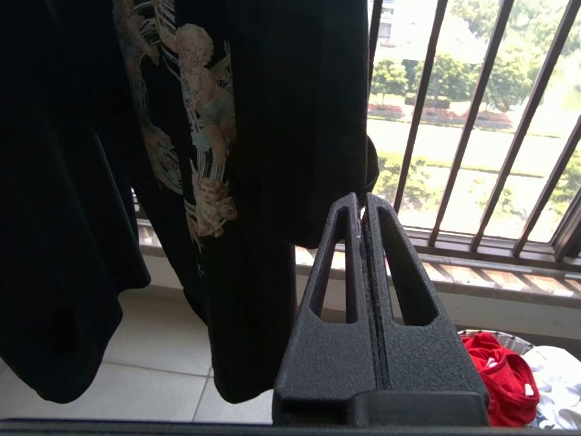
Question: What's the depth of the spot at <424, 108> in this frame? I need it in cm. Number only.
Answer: 91.4

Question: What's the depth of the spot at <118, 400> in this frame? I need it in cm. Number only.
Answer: 114.5

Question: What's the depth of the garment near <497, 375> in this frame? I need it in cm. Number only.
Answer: 72.7

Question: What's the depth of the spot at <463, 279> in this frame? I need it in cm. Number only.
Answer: 110.9

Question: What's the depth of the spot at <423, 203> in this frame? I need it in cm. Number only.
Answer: 110.4

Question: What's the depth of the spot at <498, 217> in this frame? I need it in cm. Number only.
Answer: 109.1

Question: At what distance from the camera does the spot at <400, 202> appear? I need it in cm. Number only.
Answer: 106.9

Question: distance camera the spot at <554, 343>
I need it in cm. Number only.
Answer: 120.2

